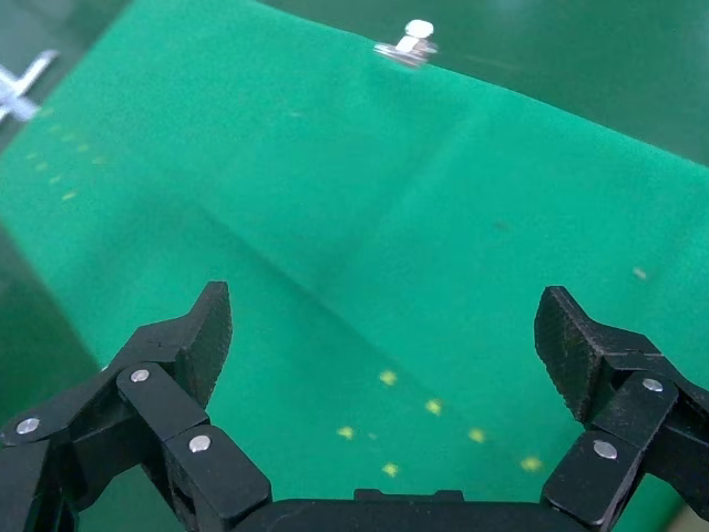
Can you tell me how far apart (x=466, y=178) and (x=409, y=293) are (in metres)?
0.15

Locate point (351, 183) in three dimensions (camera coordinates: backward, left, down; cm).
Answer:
(-62.7, 0.4, -10.7)

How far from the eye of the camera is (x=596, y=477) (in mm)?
77

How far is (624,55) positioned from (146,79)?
2.704 feet

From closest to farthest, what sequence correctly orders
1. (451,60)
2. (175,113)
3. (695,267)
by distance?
(695,267), (451,60), (175,113)

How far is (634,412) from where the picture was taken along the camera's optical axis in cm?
9.2

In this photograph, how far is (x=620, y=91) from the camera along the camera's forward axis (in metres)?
0.51

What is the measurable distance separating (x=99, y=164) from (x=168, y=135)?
18.2 centimetres

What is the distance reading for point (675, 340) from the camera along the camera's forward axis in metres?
0.42

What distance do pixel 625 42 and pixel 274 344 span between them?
530 mm

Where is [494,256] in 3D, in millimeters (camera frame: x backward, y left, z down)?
(-512, -148, -10)

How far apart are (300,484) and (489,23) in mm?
598

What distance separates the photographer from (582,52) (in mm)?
545

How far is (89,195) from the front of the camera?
2.981ft

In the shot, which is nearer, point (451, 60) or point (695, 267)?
point (695, 267)

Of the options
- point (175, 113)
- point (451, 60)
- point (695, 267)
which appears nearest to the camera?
point (695, 267)

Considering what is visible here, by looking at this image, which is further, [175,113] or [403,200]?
[175,113]

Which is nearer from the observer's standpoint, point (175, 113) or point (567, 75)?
point (567, 75)

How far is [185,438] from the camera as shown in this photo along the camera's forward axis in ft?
0.28

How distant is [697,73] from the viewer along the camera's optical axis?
485 millimetres

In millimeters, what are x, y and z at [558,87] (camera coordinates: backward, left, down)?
(-542, -230, -201)

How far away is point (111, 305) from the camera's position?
78.2 cm

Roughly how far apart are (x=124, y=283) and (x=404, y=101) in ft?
1.72
